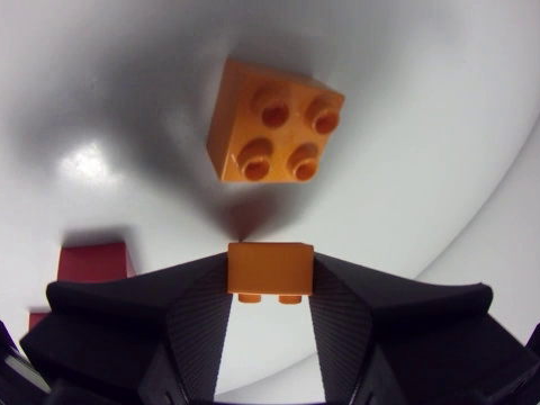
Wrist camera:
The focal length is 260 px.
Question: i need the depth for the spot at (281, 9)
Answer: 5.9 cm

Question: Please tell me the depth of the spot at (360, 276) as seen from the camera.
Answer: 6.5 cm

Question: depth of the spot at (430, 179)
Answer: 17.2 cm

